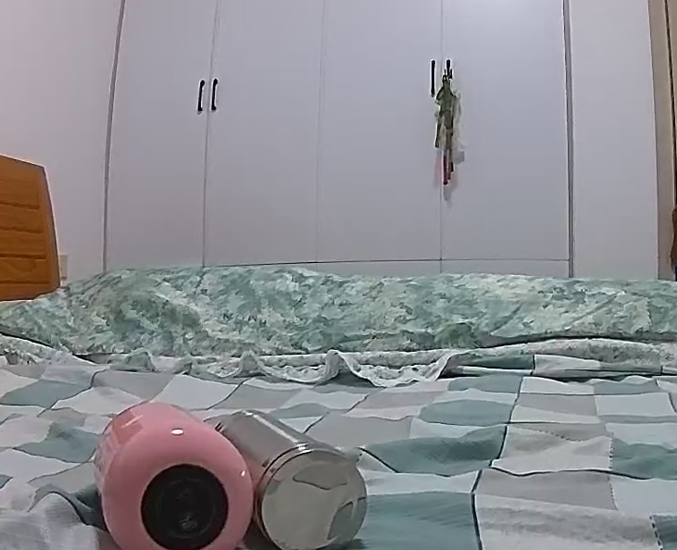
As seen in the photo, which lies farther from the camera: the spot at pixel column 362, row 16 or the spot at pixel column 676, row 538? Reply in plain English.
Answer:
Probably the spot at pixel column 362, row 16.
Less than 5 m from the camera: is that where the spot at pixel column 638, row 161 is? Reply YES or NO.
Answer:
YES
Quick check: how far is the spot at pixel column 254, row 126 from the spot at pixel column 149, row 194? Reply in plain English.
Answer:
Somewhere around 0.47 m.
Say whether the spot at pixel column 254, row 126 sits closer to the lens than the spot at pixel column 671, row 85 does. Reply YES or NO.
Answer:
NO
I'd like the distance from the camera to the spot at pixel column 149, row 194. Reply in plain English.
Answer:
About 2.52 m from the camera.
